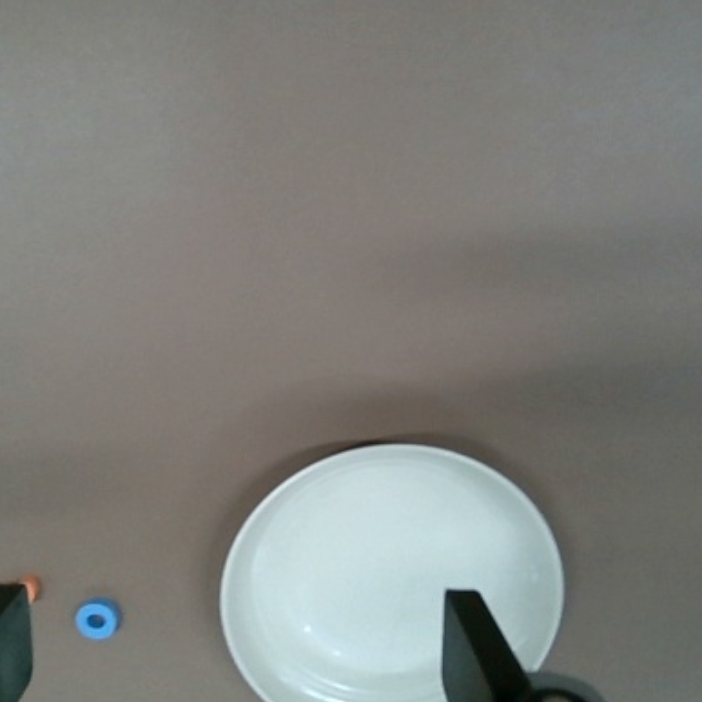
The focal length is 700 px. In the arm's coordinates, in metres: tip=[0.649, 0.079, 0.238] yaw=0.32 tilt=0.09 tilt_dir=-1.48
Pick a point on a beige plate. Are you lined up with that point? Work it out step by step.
Beige plate: at (392, 594)
Going straight down, the gripper lands at: (274, 370)
Gap right in the picture ≈ 0.069 m
Gap up in the picture ≈ -0.141 m
Picture right, in the arm's axes = (cos(yaw), sin(yaw)) = (cos(0.32), sin(0.32)) = (0.949, 0.315)
Picture up, in the arm's axes = (-sin(yaw), cos(yaw)) = (-0.315, 0.949)
Move = gap right · picture right + gap up · picture up = 0.069 · (0.949, 0.315) + (-0.141) · (-0.315, 0.949) = (0.110, -0.112) m
Target = tip + move = (0.649, 0.079) + (0.110, -0.112) = (0.759, -0.033) m
Distance to move = √(0.110² + (-0.112)²) = 0.157 m
Lined up (within 0.02 m)? 0.157 ≥ 0.02, so no
